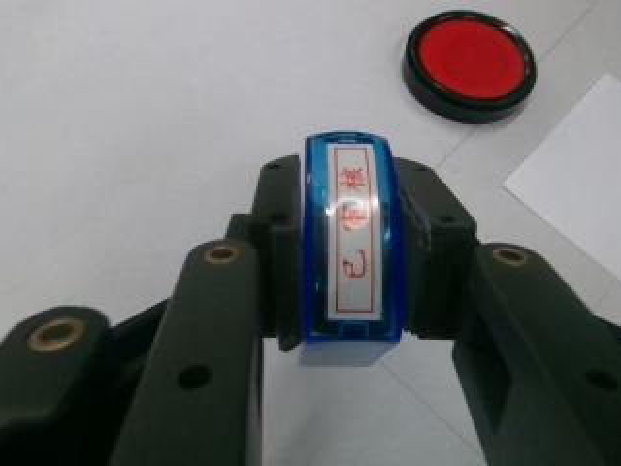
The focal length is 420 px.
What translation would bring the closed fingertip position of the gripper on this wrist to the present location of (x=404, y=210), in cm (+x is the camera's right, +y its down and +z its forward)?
(1.6, -0.1, -1.0)

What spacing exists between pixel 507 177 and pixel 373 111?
7.3cm

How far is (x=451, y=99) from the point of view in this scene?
0.20m

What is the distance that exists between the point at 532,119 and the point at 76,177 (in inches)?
8.87

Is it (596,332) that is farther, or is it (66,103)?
(66,103)

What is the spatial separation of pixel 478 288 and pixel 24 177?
0.20 m

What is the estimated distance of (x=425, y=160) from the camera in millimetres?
203

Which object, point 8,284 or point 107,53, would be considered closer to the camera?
point 8,284

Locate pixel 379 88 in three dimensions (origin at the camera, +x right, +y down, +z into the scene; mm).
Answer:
(36, -76, 221)

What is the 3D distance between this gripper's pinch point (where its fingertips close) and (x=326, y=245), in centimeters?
1.5

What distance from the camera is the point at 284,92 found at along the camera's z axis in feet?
0.71

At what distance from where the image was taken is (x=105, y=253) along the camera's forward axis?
17.6 centimetres

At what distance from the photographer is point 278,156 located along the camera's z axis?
0.657ft

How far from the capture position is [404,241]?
96mm

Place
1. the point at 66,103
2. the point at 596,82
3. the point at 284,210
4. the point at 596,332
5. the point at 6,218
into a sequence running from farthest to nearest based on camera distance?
the point at 596,82 > the point at 66,103 > the point at 6,218 > the point at 284,210 > the point at 596,332

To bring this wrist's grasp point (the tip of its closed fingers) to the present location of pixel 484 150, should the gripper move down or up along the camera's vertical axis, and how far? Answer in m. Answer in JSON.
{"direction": "up", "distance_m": 0.036}

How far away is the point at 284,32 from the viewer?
0.768 feet

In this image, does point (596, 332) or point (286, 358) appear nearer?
point (596, 332)

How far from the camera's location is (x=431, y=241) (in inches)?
3.32

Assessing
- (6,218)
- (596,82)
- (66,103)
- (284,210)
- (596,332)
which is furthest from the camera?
(596,82)

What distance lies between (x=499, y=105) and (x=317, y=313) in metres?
0.16

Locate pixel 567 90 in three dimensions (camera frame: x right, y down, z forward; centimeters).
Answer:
(14.0, -7.8, 22.6)

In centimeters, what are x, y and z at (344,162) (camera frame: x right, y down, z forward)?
(0.8, -1.7, 10.2)

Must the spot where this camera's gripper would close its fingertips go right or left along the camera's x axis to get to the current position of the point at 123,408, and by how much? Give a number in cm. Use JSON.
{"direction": "left", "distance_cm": 3.5}

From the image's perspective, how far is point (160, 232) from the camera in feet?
0.59

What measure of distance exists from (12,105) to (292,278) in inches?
7.74

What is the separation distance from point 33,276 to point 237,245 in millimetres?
132
